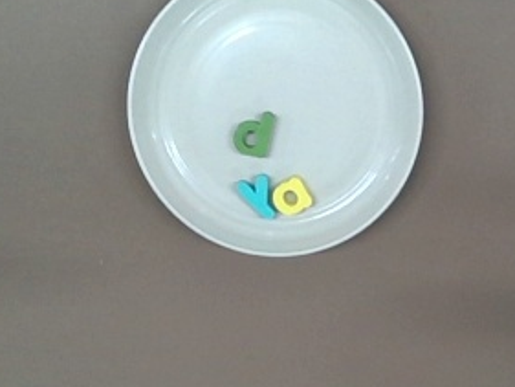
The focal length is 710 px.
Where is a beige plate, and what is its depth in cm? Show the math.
Position in the image: (198, 61)
Edge pixels: (127, 108), (424, 108)
Apparent size = 424 - 127 = 297 px
Real size ≈ 19.8 cm
Depth = focal length * real size / apparent size = 710 * 19.8 / 297 = 47.3 cm
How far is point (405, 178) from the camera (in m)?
0.485
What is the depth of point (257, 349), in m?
0.551
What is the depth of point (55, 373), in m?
0.562
